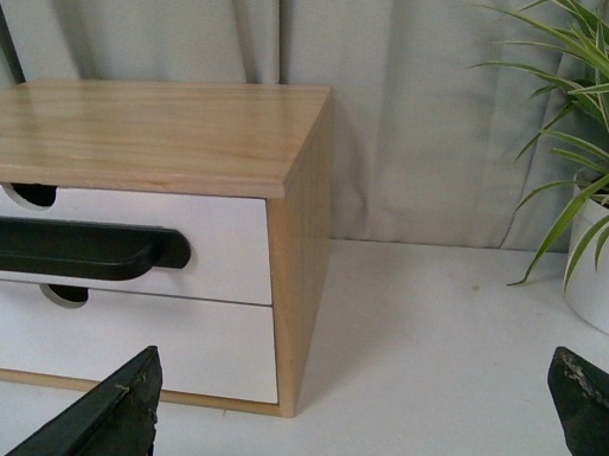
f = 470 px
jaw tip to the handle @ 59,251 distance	10.1 in
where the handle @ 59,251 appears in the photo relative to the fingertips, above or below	above
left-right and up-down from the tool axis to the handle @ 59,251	left by 6.5 in; down by 3.1 in
